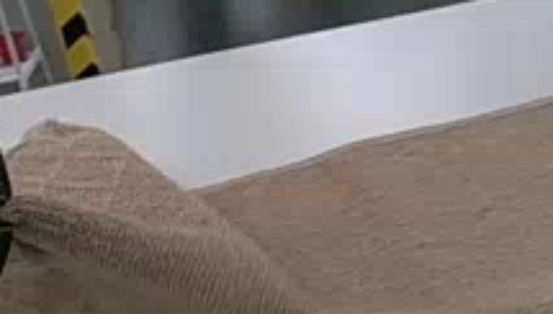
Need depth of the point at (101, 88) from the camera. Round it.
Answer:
About 0.51 m.
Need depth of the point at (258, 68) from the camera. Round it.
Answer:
About 0.51 m.
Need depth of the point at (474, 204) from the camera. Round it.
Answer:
About 0.28 m.
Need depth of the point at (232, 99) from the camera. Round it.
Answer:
About 0.45 m.
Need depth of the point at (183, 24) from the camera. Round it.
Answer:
About 3.92 m.
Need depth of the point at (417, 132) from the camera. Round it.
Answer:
About 0.34 m.
